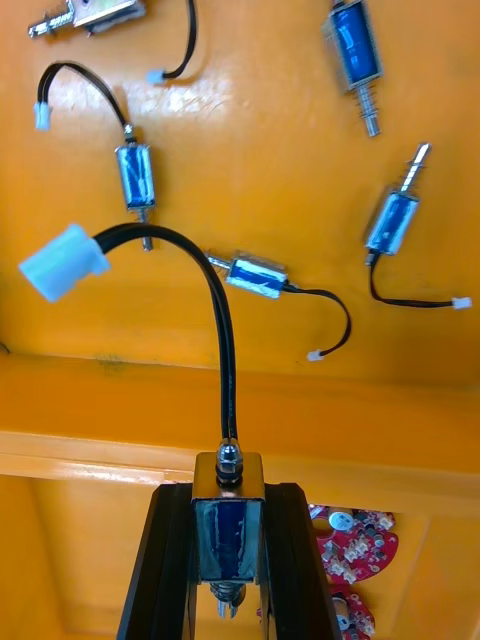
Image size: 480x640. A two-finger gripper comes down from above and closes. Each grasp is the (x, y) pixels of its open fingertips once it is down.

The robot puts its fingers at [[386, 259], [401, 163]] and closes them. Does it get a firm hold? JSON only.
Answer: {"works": false, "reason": "finger_hits_object"}

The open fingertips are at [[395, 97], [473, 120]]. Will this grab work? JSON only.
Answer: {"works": false, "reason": "misses"}

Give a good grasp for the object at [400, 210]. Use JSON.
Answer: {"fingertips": [[356, 196], [426, 217]]}

